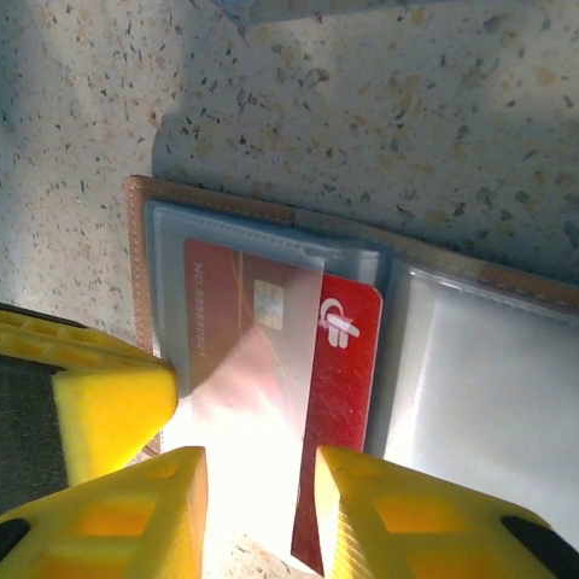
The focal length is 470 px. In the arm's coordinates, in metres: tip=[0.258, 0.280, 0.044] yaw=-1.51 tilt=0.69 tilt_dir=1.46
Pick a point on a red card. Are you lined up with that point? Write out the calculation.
Red card: at (350, 310)
Where the gripper would land if lowered straight down: (317, 421)
Error right in the image ~ 0.007 m
Error up in the image ~ 0.029 m
Image right, in the arm's axes = (cos(yaw), sin(yaw)) = (cos(-1.51), sin(-1.51)) = (0.061, -0.998)
Image up, in the arm's axes = (-sin(yaw), cos(yaw)) = (0.998, 0.061)
Move = error right * image right + error up * image up = 0.007 * (0.061, -0.998) + 0.029 * (0.998, 0.061) = (0.029, -0.005) m
New position = tip + move = (0.258, 0.280) + (0.029, -0.005) = (0.287, 0.275) m
Length of the move = sqrt(0.029**2 + (-0.005)**2) = 0.029 m
Lined up (within 0.02 m)? 0.029 >= 0.02, so no
